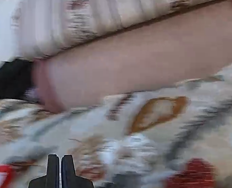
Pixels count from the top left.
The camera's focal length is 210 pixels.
**Between the spot at pixel (x=209, y=15) and the spot at pixel (x=78, y=165), how far is it in cm? Roughly is fine. Spell it out.**
fifty-one centimetres

**In this picture, how far from the camera is the spot at pixel (x=78, y=165) in cm? Roughly is fine. Spell it out.**
thirty-eight centimetres

**In three-dimensional space, how far apart are the spot at pixel (x=212, y=27) and the spot at pixel (x=95, y=27) in cm? Roughly is fine. Spell it out.**
thirty-three centimetres

**camera to the spot at pixel (x=72, y=14) distance pls
Use cm. Roughly is fine. Spell it out.**
fifty-seven centimetres

**From where this photo was taken, how far away is the spot at pixel (x=26, y=6) in cm? Roughly is fine. Spell it out.**
sixty-six centimetres

**the camera and the spot at pixel (x=209, y=15) more than 85 centimetres apart? Yes or no?**
no

